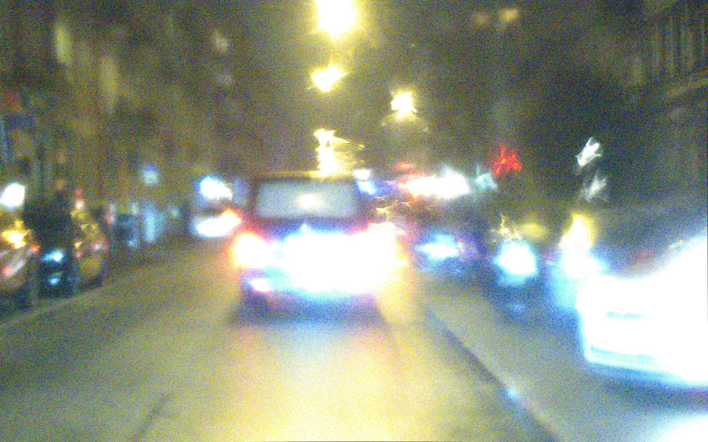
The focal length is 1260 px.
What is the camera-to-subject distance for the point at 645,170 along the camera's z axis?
45154mm

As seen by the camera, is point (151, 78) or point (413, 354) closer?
point (413, 354)

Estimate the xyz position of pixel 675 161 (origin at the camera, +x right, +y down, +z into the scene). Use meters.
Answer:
(11.41, -1.91, 44.55)

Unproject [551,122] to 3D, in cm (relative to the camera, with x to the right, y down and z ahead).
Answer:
(729, -343, 4611)

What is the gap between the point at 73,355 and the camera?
41.9 ft

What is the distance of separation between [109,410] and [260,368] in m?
2.44

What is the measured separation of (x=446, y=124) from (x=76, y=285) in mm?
54340

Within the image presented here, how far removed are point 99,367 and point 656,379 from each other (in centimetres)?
520

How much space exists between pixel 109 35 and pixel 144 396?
119ft

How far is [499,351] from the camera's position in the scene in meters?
13.0

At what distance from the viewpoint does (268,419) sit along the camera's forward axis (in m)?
9.18

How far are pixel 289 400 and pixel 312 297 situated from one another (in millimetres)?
7217

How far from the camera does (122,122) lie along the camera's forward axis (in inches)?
1799

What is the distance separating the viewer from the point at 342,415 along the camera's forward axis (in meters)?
9.18

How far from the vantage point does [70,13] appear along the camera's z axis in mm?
38963

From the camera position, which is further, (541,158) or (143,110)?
(143,110)

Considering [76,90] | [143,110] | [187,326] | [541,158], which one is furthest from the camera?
[143,110]

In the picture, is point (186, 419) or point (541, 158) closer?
point (186, 419)

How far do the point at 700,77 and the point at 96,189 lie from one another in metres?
20.3

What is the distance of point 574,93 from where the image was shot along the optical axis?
4559 cm

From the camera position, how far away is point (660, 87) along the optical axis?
1791 inches

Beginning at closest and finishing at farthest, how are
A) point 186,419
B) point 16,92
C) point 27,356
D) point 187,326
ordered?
point 186,419 → point 27,356 → point 187,326 → point 16,92

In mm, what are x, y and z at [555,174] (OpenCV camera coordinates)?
(7435, -1528, 46162)
